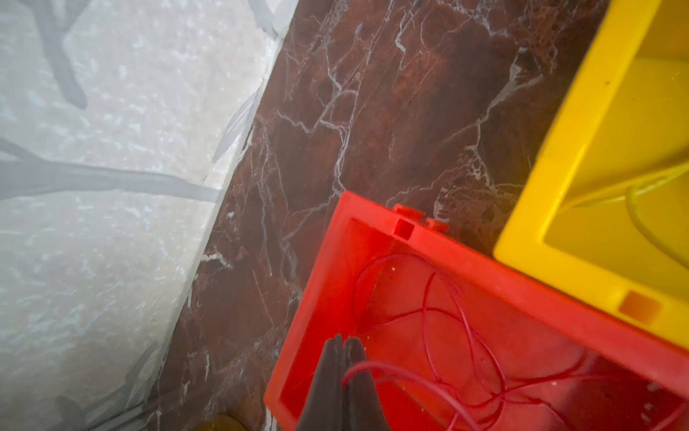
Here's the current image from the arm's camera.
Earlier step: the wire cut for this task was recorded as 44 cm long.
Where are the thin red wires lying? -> The thin red wires are lying inside the red bin.
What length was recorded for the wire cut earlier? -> The recorded length was 44 cm.
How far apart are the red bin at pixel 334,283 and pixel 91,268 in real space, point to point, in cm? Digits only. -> 30.4
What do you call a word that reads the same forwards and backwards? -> It is called a palindrome.
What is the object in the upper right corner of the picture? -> It is a yellow plastic bin.
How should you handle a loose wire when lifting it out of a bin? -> Grip it gently and lift slowly so that it doesn't snag or tangle with other wires.
